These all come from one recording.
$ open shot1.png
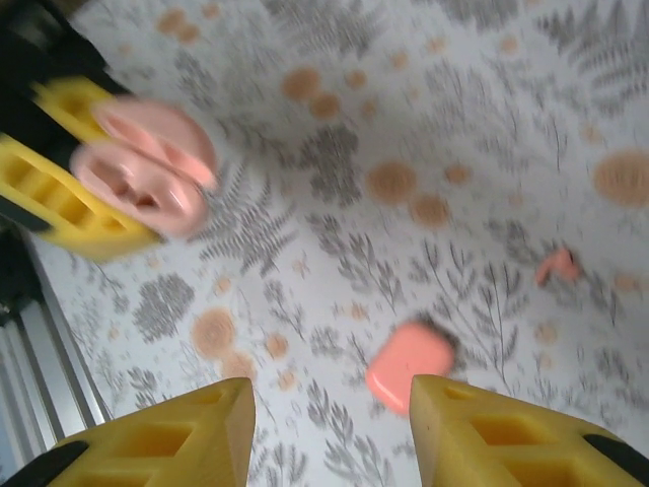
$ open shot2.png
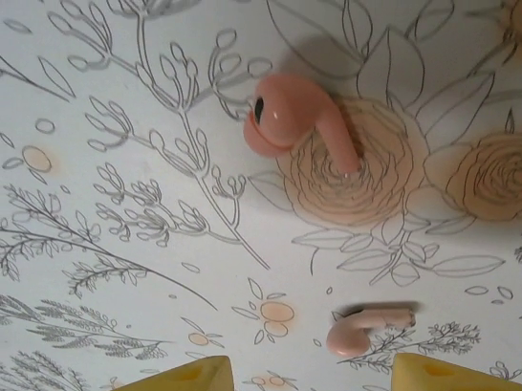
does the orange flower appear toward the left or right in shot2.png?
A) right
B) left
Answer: A
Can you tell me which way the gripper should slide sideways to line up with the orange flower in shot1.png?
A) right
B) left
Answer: B
